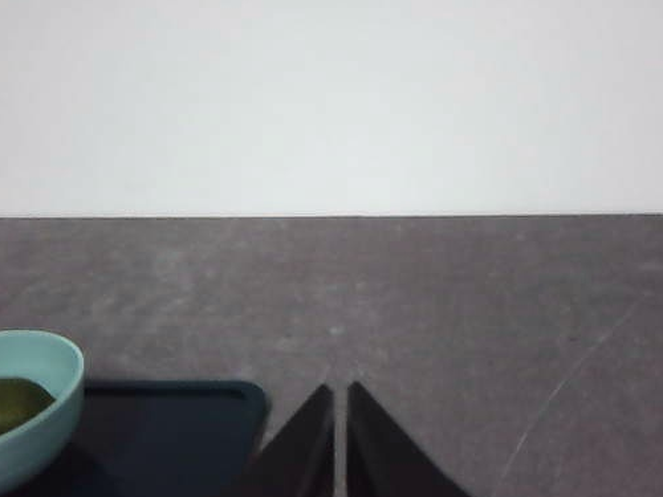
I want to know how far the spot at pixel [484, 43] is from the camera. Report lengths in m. It's 0.651 metres away.
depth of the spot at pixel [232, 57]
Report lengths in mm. Close to 680 millimetres.
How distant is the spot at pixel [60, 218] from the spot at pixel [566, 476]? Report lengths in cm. The distance is about 67.2 centimetres.
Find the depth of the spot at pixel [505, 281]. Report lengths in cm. Maybe 56.1 centimetres.
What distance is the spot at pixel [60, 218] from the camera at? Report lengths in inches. I'd say 30.5 inches.
